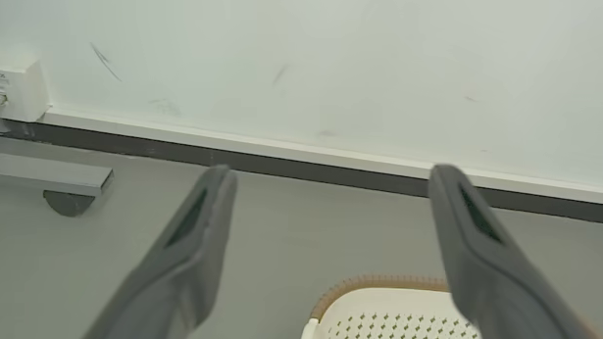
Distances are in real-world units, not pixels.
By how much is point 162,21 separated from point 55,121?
26.5cm

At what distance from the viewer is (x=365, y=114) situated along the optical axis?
72.6 cm

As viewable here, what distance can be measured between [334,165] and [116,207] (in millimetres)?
343

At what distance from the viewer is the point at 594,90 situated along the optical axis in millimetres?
655

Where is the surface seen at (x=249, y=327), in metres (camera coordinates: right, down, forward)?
(-0.064, 0.196, 0.606)

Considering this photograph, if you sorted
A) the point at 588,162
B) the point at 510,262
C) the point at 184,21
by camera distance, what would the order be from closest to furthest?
the point at 510,262 < the point at 184,21 < the point at 588,162

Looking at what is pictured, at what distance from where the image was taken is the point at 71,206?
0.699 m

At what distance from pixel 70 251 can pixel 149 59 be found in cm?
29.3

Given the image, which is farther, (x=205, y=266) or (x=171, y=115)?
(x=171, y=115)

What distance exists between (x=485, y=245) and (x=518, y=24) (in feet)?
2.045

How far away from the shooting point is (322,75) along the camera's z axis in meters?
0.692

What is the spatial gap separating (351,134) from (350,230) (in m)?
0.150

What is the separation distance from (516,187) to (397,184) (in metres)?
0.191

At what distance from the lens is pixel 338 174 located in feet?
2.633

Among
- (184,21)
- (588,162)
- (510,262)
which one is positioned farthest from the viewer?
(588,162)

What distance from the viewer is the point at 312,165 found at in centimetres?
79.6

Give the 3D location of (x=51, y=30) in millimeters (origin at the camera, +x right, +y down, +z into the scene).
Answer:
(-364, -203, 696)

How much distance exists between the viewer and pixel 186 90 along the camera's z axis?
2.413 feet

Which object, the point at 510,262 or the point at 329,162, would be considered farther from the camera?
the point at 329,162

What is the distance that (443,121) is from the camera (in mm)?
717

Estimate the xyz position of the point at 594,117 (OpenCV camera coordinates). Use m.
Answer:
(0.433, -0.077, 0.682)

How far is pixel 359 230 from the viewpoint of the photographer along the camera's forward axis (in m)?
0.744

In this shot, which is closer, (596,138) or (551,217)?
(596,138)
